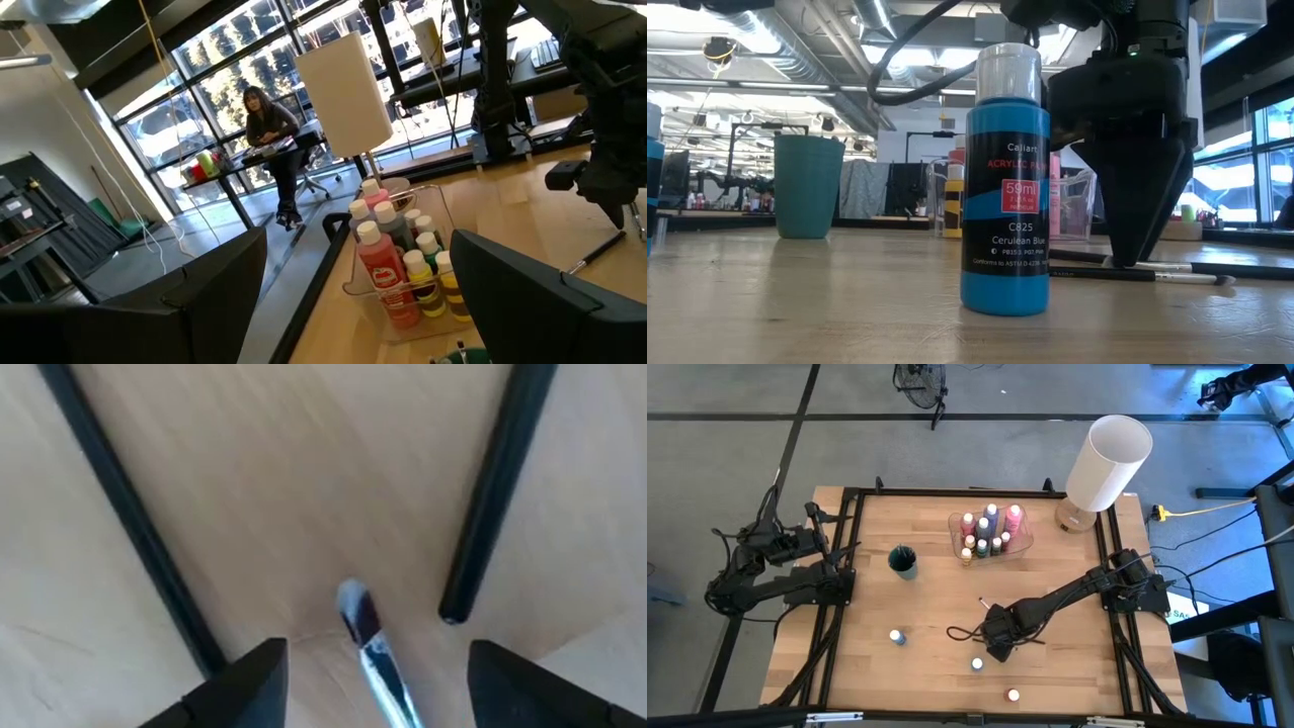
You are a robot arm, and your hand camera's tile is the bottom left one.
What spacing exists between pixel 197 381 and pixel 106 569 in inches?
1.85

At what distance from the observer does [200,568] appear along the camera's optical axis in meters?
0.11

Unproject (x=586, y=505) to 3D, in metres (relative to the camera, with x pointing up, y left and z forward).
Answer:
(0.008, -0.054, 0.101)

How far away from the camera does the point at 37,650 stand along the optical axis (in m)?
0.12

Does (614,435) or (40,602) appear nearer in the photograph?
(614,435)

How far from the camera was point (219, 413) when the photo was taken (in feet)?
0.34

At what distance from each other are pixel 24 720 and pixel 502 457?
13.2 cm

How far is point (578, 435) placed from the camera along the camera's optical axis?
0.10 m

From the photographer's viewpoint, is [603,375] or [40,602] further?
[40,602]

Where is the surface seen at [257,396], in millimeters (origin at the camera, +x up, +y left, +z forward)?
(30, 13, 103)

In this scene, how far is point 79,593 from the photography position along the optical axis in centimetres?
11.7

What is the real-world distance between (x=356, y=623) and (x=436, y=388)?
0.05m

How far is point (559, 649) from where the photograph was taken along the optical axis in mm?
108

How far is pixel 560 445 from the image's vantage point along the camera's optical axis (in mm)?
99

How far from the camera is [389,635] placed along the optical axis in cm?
11.1

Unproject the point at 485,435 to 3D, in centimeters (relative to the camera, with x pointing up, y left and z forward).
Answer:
(2.2, -3.2, 10.0)

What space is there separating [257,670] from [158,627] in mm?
40

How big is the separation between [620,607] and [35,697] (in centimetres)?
14.1

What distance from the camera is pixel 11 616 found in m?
0.12

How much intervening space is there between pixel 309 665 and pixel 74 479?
6.7 centimetres
